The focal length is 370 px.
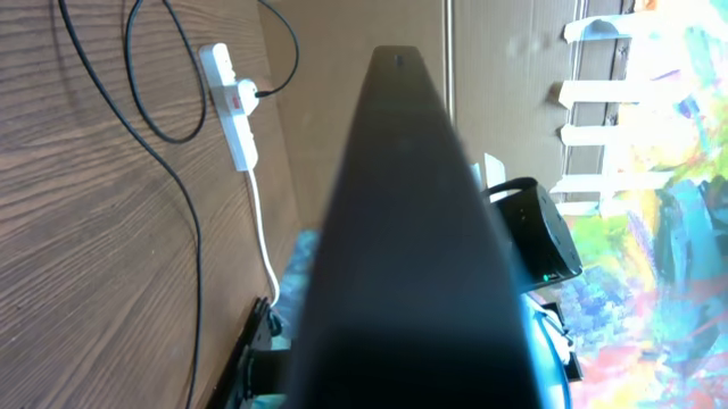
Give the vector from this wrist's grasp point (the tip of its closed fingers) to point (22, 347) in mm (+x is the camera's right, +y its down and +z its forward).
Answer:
(-237, 65, 159)

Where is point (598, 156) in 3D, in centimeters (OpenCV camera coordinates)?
(63.5, -13.4, 99.5)

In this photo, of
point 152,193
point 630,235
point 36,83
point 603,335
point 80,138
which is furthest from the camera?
point 603,335

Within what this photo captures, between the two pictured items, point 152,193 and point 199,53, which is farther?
point 199,53

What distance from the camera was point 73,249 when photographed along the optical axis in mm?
301

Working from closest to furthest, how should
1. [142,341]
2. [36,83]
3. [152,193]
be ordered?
[36,83], [142,341], [152,193]

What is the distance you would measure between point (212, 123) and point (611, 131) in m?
0.975

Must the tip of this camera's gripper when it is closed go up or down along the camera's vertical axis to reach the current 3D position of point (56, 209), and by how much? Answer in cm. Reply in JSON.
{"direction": "up", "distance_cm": 3.0}

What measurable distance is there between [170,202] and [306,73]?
1.916ft

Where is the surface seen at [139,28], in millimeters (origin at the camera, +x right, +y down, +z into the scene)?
(-254, -199, 412)

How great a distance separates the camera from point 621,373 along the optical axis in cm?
133.3

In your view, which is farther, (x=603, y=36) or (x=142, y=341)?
(x=603, y=36)

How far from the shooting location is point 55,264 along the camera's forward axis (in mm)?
283

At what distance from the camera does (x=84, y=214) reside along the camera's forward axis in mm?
315

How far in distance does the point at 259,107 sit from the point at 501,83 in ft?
1.930

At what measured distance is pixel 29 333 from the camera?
26.0 cm

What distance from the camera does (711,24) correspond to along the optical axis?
0.872 metres

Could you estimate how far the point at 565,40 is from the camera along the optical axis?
88.0 cm

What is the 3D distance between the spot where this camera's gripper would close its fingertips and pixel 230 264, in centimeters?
54.4

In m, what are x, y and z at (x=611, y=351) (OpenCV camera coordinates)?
(0.871, 0.517, 1.292)

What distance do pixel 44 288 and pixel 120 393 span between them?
12.9 centimetres

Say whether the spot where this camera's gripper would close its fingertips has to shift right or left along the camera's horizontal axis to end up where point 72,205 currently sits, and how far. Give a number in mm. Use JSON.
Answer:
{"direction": "left", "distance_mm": 242}

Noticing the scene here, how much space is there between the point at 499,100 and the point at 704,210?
0.718 meters

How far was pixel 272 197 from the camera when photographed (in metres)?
0.844

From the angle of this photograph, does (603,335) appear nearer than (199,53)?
No

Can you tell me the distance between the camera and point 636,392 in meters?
1.372

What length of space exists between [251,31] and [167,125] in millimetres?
446
